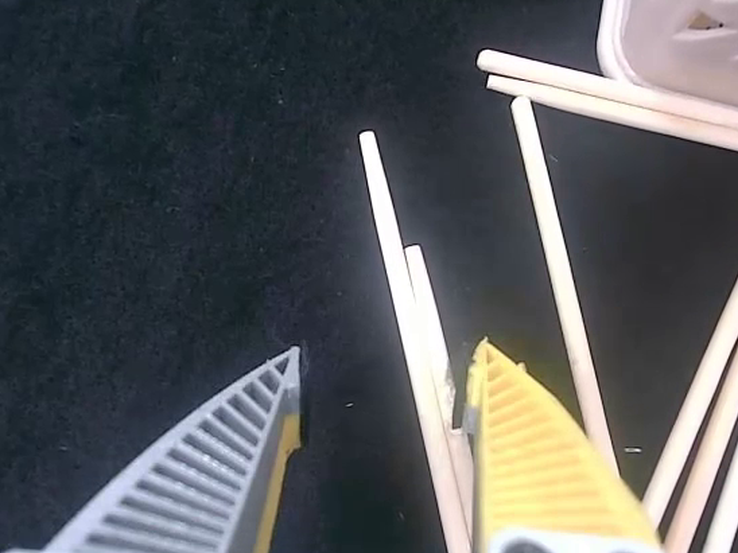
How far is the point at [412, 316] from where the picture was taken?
Roughly 0.165 metres from the viewpoint.
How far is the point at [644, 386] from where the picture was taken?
Roughly 0.166 metres from the viewpoint.
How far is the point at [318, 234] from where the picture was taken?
Roughly 0.172 metres from the viewpoint.
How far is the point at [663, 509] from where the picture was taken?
Roughly 0.157 metres from the viewpoint.
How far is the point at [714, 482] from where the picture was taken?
Roughly 0.159 metres from the viewpoint.
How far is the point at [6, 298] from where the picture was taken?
Roughly 0.164 metres from the viewpoint.
